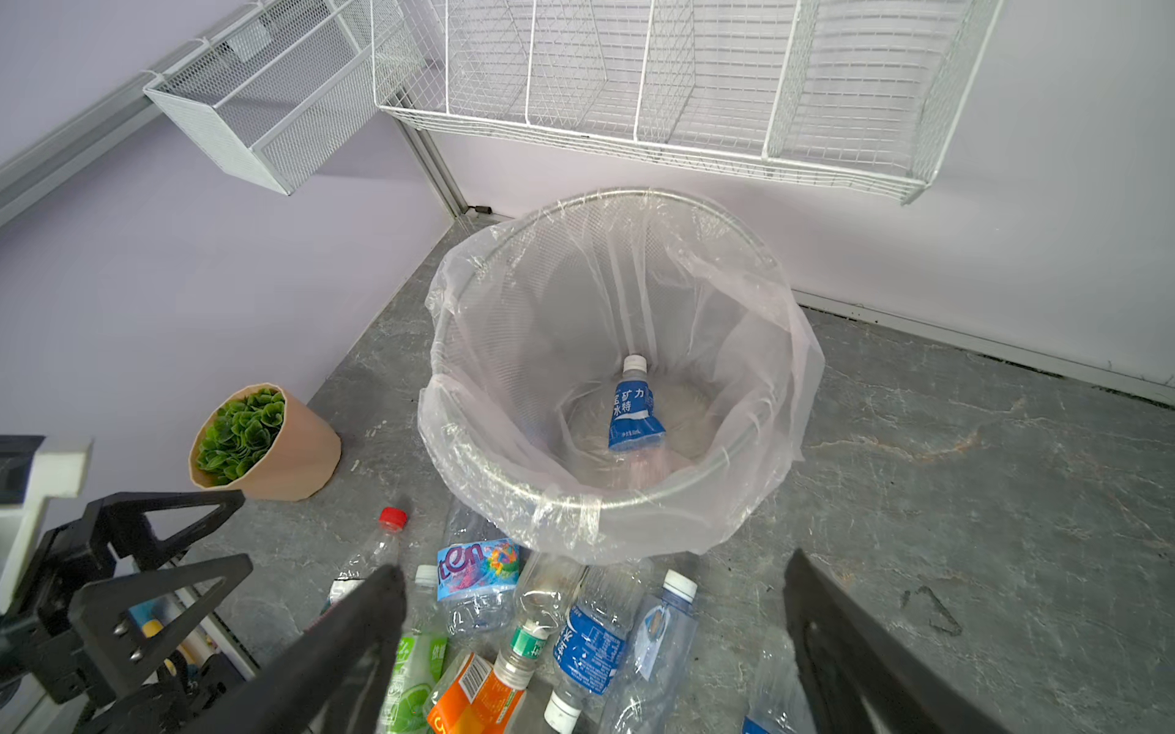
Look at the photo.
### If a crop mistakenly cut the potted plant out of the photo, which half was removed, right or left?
left

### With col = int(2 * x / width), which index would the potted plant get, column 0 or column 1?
column 0

